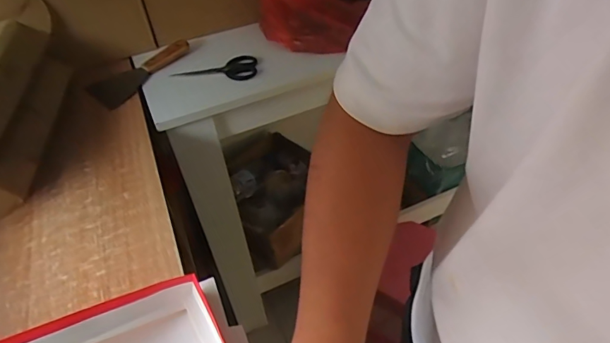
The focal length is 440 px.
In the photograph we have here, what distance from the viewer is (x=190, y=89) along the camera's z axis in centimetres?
74.7

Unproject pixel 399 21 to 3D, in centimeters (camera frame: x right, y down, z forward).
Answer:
(6.0, -9.5, 27.7)

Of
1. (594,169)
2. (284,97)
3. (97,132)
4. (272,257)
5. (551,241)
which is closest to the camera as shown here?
(594,169)

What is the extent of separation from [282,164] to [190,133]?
590 millimetres

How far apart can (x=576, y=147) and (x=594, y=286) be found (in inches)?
2.78

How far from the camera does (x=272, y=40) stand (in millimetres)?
854

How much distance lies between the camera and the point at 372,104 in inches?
11.97

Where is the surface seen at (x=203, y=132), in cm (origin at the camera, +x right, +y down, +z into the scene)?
(-17.5, -6.8, 75.5)

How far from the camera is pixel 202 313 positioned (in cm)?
43.8

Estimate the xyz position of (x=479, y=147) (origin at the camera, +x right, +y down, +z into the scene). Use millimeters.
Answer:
(111, -15, 278)

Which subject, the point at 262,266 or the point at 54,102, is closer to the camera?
the point at 54,102

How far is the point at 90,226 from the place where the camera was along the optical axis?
53.9 cm

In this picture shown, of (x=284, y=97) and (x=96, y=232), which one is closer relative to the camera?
(x=96, y=232)

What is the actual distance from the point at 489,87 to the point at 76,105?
2.173ft

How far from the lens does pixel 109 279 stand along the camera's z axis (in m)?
0.487

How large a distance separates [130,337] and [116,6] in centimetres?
60.7

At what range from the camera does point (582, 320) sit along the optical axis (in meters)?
0.217

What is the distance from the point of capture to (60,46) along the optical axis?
71.6cm

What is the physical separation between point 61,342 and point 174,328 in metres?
0.096

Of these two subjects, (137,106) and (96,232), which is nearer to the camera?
(96,232)

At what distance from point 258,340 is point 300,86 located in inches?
31.13

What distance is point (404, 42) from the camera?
277mm

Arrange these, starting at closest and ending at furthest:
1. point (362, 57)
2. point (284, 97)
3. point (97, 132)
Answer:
point (362, 57) → point (97, 132) → point (284, 97)
